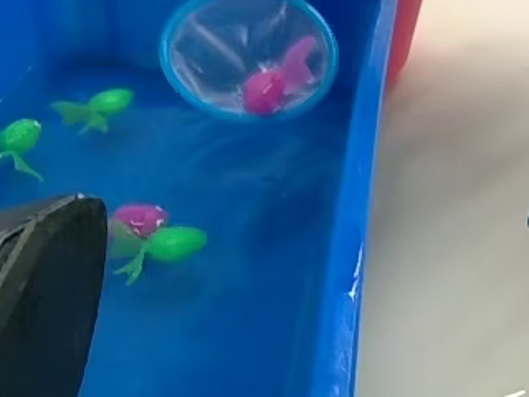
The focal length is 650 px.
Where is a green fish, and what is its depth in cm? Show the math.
Location: (111, 101)
Endpoints: (63, 121), (126, 107)
Span in pixels = √((126 − 63)² + (121 − 107)²) = 65 px
Real span ≈ 3.1 cm
Depth = focal length × real span / span in pixels = 650 × 3.1 / 65 = 31.0 cm
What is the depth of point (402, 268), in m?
0.26
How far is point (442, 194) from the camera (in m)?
0.31
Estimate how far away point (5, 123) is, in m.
0.30
